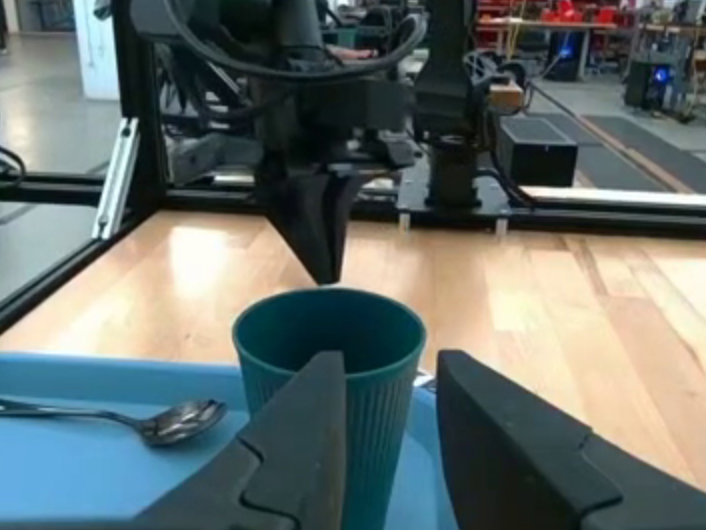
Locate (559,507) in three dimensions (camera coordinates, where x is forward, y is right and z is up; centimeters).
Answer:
(6.3, 2.0, -2.3)

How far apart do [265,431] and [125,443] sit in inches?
12.98

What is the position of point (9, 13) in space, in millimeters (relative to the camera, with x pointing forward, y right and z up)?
(4759, -2559, 1874)

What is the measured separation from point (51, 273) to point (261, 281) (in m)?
0.191

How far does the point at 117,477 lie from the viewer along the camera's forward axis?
0.340 m

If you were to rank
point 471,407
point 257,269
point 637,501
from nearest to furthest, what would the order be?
point 637,501 → point 471,407 → point 257,269

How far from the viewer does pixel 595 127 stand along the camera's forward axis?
4.398 meters

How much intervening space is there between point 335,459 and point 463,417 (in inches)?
0.83

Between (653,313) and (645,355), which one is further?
(653,313)

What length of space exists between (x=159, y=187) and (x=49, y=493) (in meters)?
0.498

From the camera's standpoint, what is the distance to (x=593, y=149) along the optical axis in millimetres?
3818

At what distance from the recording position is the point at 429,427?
37.5 cm

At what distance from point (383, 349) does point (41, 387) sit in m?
0.242

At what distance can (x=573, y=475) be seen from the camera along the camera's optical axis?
0.065 meters

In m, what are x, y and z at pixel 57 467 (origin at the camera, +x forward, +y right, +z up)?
(0.345, -0.160, -0.109)

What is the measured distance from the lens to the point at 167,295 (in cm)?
56.2

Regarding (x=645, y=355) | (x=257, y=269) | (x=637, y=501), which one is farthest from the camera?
(x=257, y=269)

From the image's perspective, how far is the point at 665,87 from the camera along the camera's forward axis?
4.629 metres

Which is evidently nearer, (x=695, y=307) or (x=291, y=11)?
(x=291, y=11)

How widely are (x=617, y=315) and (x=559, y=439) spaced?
0.505 meters

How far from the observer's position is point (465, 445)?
89 mm

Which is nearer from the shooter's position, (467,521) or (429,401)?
(467,521)

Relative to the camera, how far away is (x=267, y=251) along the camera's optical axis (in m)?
0.664
